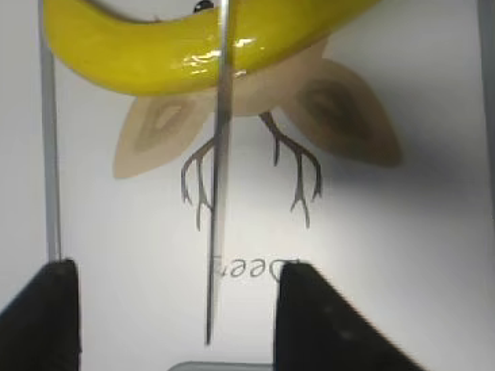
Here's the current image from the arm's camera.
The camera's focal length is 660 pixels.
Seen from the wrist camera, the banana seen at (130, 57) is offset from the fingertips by 1.9 centimeters left.
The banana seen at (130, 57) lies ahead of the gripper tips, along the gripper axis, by 19.8 centimeters.
